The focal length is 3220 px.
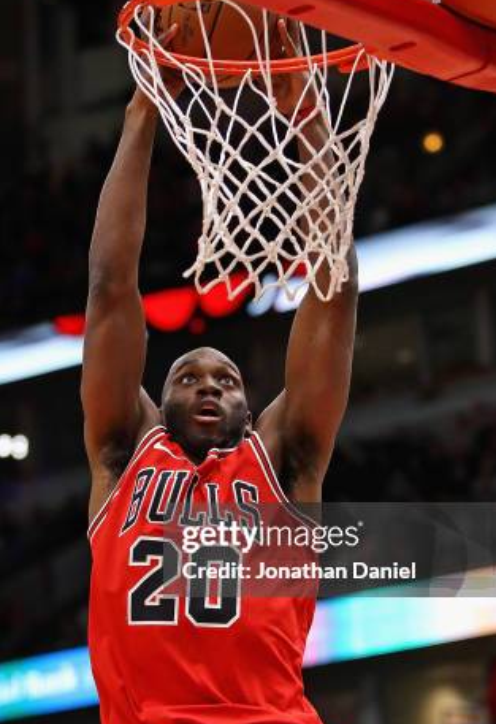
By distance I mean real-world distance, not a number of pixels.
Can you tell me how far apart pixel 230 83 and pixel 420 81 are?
20.4 meters

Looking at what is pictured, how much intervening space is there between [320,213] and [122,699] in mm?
1487

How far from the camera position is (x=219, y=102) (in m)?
8.15

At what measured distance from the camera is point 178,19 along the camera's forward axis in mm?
8266

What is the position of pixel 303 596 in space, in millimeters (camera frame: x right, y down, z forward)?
(133, 561, 7693)

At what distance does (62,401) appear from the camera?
1292 inches

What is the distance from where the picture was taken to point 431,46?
742 centimetres

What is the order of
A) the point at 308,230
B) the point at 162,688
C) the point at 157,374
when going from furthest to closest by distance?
the point at 157,374
the point at 308,230
the point at 162,688

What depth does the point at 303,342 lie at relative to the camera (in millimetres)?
8006

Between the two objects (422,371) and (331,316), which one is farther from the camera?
(422,371)

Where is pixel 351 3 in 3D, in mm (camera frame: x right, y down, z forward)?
(230, -800, 7190)

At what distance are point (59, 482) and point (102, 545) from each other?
23.5 meters

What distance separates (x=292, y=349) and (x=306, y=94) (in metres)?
0.87

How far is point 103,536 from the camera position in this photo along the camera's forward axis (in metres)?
7.66

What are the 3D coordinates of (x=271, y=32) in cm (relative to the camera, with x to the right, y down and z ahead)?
(6, -85, 826)

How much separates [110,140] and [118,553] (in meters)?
25.2

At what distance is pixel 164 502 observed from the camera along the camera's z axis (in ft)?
25.1

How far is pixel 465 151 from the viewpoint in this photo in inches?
1079

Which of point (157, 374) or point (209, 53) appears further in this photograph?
point (157, 374)

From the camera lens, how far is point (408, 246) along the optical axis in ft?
86.3

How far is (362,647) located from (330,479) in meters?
1.89

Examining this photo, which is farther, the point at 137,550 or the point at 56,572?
the point at 56,572

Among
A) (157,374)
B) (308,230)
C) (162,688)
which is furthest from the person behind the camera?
(157,374)
